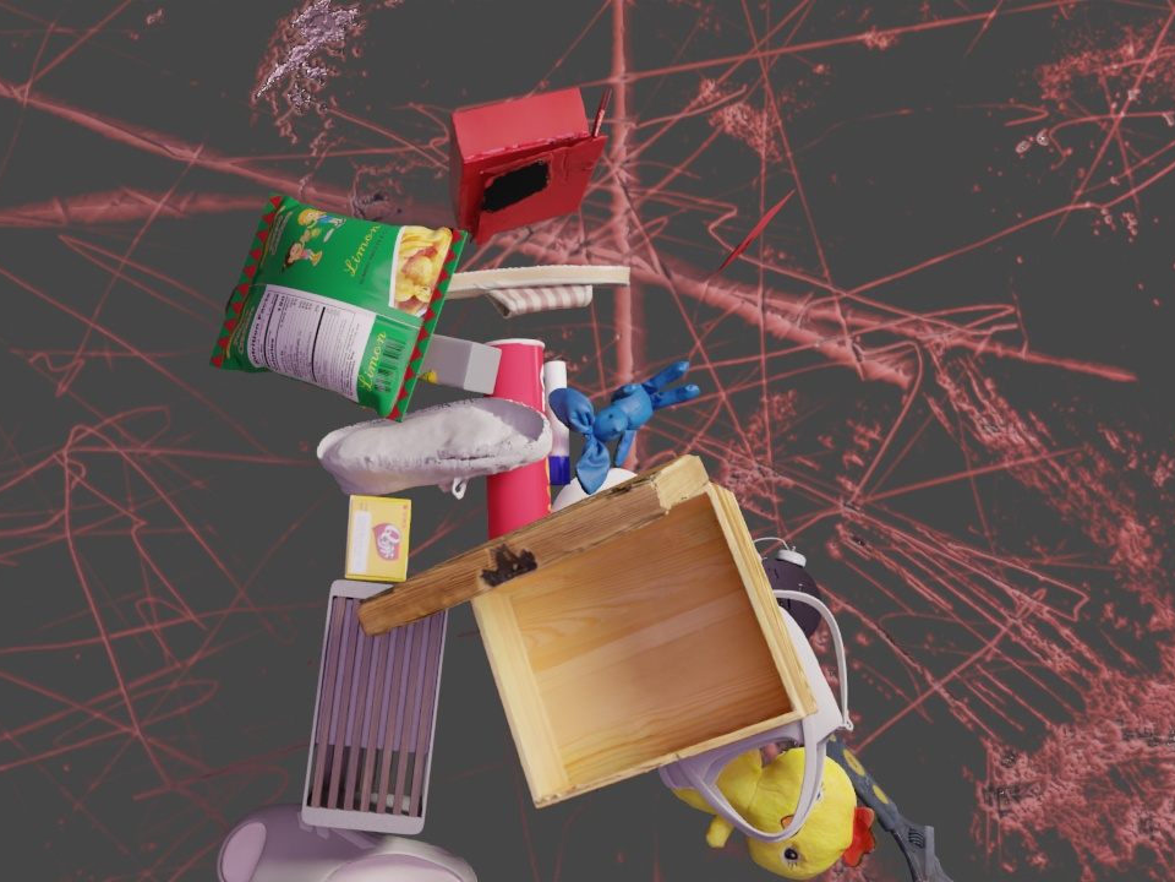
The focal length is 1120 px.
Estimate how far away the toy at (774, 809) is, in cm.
115.7
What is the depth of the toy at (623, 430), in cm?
119.9
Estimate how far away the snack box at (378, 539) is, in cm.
114.7
